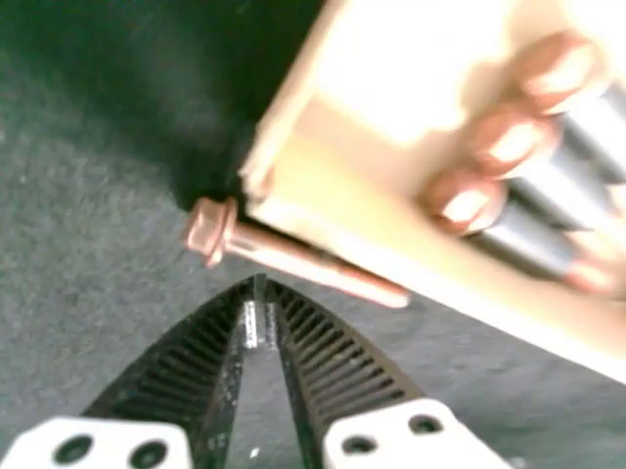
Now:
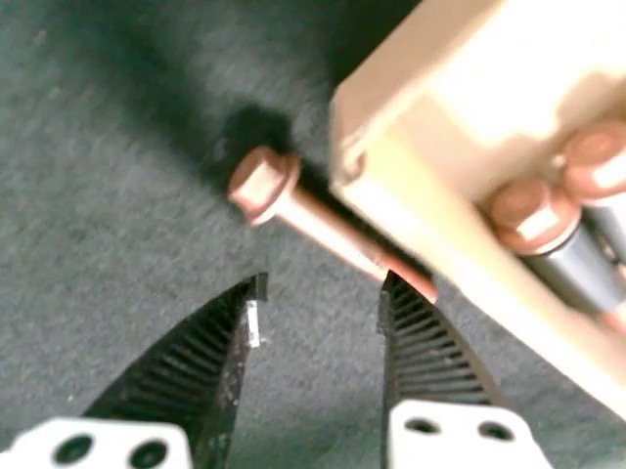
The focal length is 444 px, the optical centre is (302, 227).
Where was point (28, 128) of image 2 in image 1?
[7, 214]
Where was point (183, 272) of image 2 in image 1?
[173, 315]
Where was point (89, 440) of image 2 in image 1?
on the gripper
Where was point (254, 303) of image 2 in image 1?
on the gripper
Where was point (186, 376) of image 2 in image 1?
on the gripper
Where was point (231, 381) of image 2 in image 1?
on the gripper
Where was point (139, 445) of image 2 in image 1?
on the gripper
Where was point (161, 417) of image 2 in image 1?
on the gripper
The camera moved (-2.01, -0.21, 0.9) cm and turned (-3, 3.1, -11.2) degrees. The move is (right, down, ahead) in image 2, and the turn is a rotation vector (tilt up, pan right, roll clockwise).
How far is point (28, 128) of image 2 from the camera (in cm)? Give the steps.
In image 1: (7, 214)
Lens distortion: small
With the camera's turn undone = (7, 214) rotated by (3, -3.1, 11.2) degrees = (-20, 128)
Shift in x = -20 − 28 = -48 px
Pixels from centre = -20 − 302 = -322 px
Depth = (focal length × move right − pixels from centre × move ahead) / shift = (444 × (-2.01) − (-322) × 0.9) / (-48) = (-892.44 − (-289.8)) / (-48) = -602.64 / (-48) = 12.6 cm
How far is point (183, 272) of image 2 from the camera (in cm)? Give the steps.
In image 1: (173, 315)
Lens distortion: small
With the camera's turn undone = (173, 315) rotated by (3, -3.1, 11.2) degrees = (135, 263)
Shift in x = 135 − 183 = -48 px
Pixels from centre = 135 − 302 = -167 px
Depth = (focal length × move right − pixels from centre × move ahead) / shift = (444 × (-2.01) − (-167) × 0.9) / (-48) = (-892.44 − (-150.3)) / (-48) = -742.14 / (-48) = 15.5 cm
